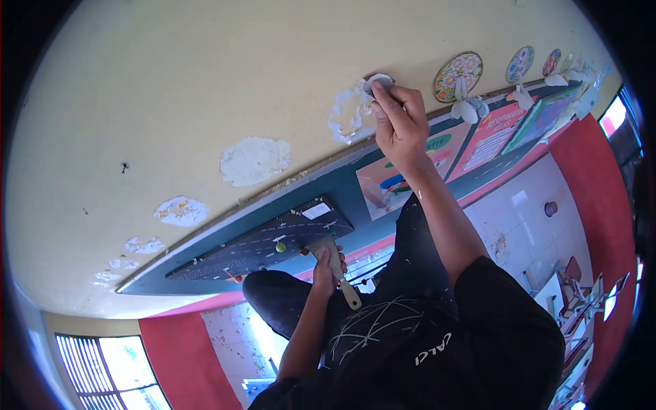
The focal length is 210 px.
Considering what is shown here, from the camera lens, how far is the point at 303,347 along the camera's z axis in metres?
0.39

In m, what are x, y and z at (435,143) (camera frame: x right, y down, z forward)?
(0.236, -0.147, 0.400)

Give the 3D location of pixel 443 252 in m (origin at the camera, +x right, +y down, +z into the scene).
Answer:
(0.204, 0.075, 0.327)

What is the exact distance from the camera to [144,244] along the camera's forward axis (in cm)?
33.0

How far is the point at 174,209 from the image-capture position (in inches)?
11.34

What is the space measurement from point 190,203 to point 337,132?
26.3cm

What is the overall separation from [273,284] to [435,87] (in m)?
0.66

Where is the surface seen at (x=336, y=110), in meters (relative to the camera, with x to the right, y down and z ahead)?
(0.011, -0.128, 0.249)

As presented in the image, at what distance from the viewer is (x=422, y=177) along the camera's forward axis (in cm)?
28.8

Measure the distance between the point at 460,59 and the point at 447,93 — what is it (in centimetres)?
7.4

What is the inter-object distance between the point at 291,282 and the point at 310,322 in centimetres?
23.3

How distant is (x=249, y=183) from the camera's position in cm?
32.5

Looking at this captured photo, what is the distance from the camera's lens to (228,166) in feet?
0.88

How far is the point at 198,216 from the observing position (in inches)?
13.44

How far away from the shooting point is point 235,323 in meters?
2.63

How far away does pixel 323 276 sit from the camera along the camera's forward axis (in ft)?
1.63
